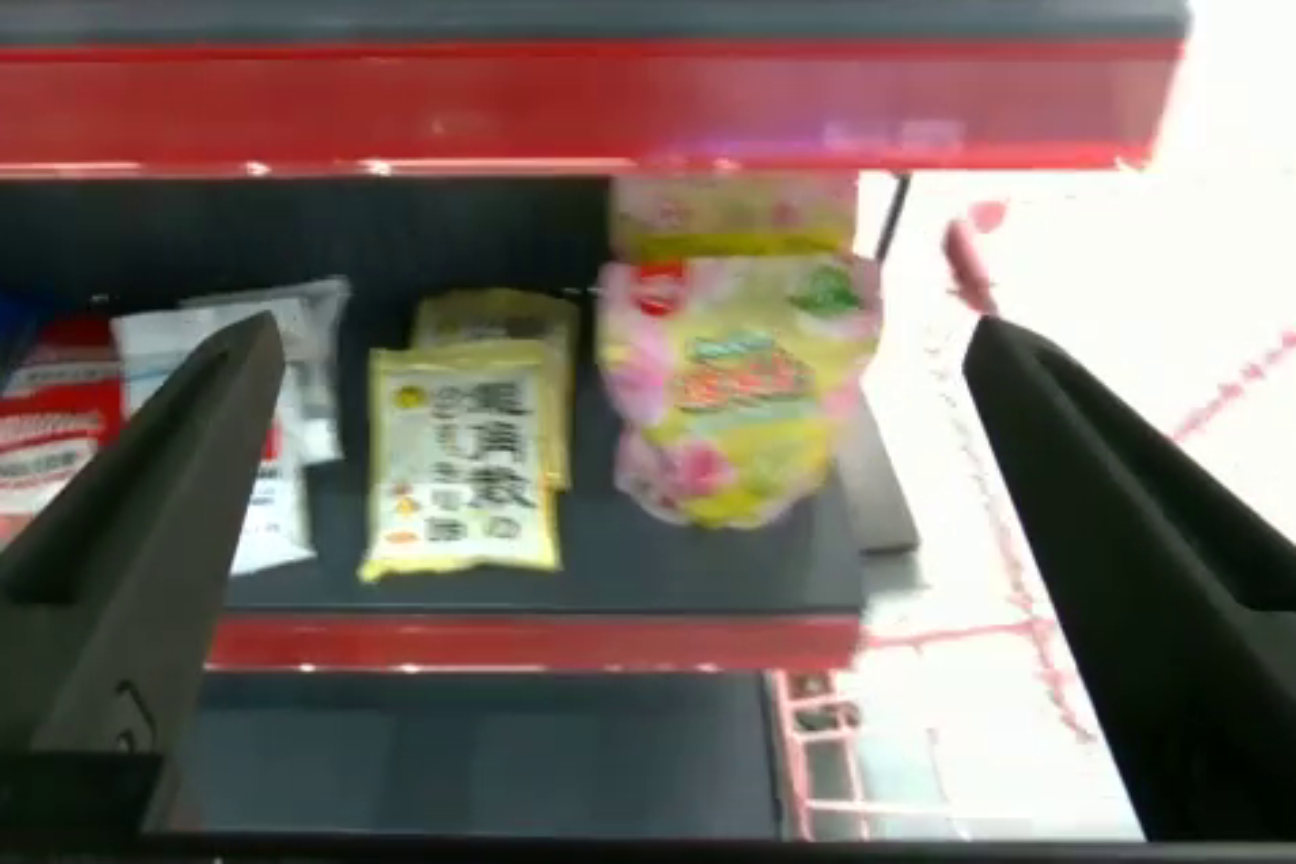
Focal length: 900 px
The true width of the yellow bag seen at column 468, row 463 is 0.121 m.
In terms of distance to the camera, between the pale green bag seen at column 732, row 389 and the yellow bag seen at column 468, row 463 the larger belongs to the yellow bag.
